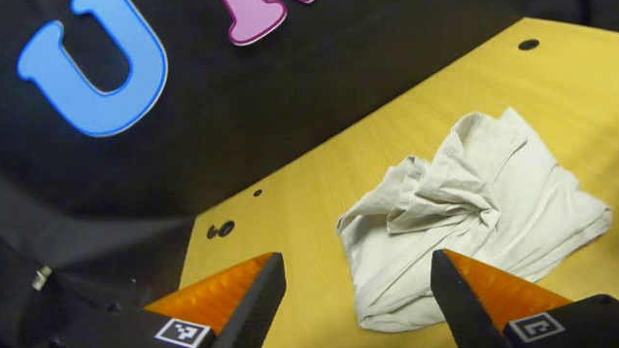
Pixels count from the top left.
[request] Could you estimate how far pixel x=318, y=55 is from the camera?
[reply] ~58.8 cm
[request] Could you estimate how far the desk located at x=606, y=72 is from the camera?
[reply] ~35.4 cm
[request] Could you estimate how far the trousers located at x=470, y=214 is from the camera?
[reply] ~32.6 cm
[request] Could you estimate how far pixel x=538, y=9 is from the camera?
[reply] ~58.9 cm
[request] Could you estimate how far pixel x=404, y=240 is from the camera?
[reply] ~35.6 cm
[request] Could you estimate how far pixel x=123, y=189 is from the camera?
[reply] ~70.7 cm
